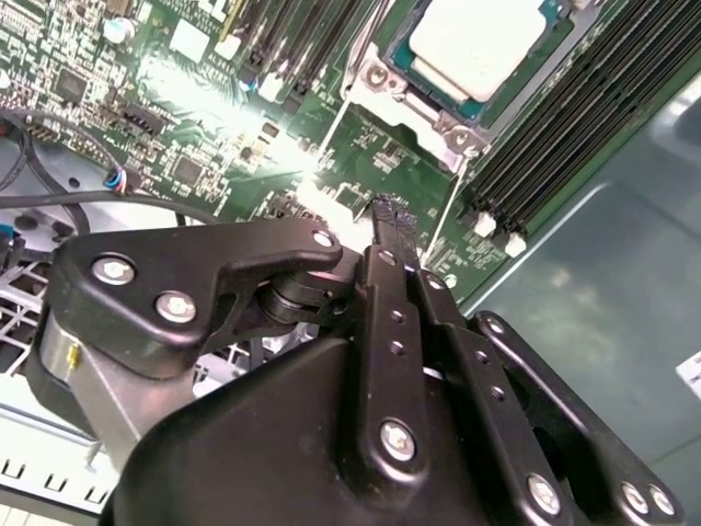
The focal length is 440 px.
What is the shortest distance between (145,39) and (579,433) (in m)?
0.204

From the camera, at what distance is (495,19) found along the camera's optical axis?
167mm

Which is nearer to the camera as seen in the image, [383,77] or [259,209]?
[383,77]

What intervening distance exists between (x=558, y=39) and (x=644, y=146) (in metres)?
0.063

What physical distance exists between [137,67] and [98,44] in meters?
0.017

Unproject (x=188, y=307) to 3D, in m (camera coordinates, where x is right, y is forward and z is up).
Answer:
(-0.026, 0.072, -0.008)

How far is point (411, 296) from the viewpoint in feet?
0.403

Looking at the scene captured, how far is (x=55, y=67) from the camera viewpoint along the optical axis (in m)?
0.184

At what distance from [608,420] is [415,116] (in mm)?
138

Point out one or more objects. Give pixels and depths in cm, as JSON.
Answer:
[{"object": "cpu cover", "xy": [422, 110], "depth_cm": 18.6}]

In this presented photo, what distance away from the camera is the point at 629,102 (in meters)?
0.190

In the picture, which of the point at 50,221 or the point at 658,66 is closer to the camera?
the point at 658,66

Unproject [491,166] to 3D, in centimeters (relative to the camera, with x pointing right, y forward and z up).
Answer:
(6.7, 20.4, 4.5)

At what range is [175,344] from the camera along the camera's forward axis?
0.066 metres

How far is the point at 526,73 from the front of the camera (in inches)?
7.24

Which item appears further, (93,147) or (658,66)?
(93,147)

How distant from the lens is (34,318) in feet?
0.658

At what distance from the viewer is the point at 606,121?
19.4 centimetres
